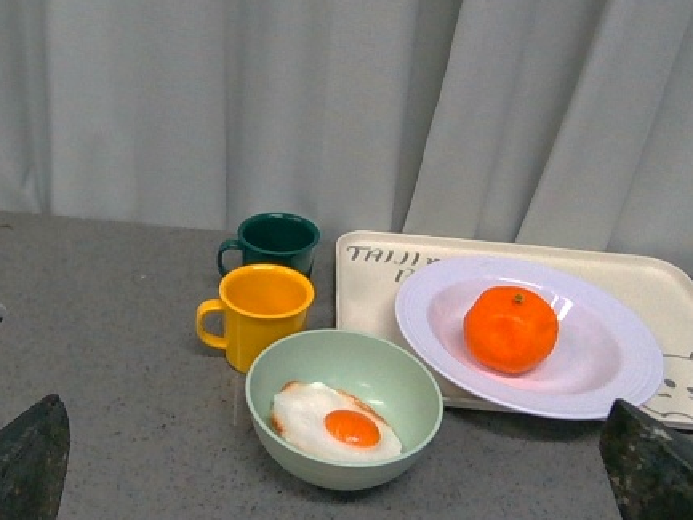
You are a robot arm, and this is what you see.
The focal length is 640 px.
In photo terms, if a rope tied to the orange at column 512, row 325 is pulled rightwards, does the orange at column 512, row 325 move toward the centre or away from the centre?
away from the centre
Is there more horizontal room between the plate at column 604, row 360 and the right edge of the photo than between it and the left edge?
no
